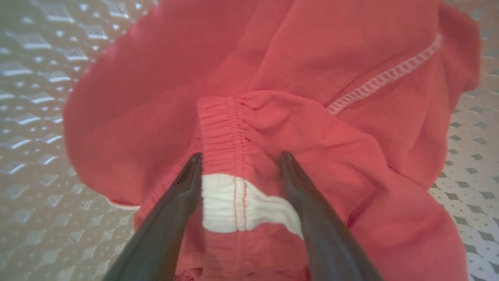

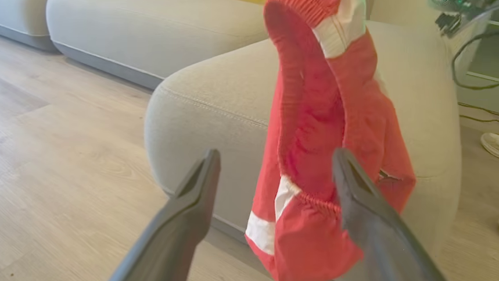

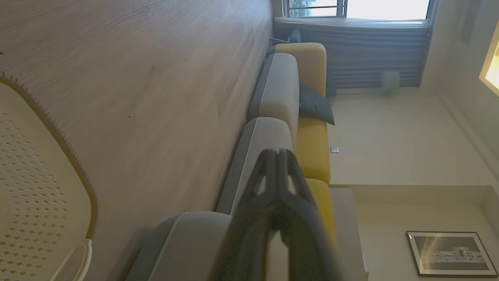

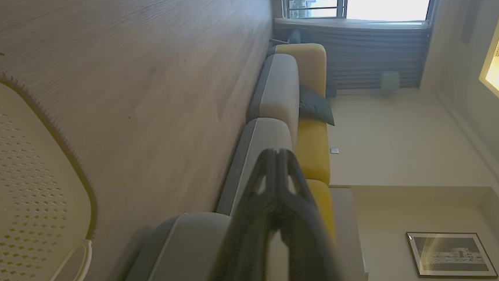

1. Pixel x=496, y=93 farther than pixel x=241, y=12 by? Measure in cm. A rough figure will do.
Pixel x=496, y=93 sits 60 centimetres further back.
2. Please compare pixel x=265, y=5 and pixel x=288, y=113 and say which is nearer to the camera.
Pixel x=288, y=113 is closer.
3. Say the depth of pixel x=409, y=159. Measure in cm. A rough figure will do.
Maybe 271 centimetres.
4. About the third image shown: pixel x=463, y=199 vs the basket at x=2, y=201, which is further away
Pixel x=463, y=199, I'd say.
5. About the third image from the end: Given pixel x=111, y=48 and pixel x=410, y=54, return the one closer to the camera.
Pixel x=410, y=54, I think.
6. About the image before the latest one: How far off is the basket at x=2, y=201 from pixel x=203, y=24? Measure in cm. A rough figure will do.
They're about 106 centimetres apart.
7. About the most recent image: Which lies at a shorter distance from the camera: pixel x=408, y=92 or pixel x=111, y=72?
Pixel x=111, y=72, by the look of it.
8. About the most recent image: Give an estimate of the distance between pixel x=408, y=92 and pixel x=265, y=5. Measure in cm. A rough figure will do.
It's about 232 centimetres.
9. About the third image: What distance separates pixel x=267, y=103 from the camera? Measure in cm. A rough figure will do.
Depth: 209 centimetres.
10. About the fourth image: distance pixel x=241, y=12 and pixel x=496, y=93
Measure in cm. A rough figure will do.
271 centimetres or so.
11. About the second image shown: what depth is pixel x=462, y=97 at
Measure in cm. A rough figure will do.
It's about 138 centimetres away.
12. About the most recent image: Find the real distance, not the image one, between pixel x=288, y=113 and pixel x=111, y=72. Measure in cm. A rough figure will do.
approx 149 centimetres
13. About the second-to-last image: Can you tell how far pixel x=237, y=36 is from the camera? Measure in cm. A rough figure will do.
Its depth is about 190 centimetres.
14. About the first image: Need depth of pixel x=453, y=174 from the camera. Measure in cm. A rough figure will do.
Around 19 centimetres.
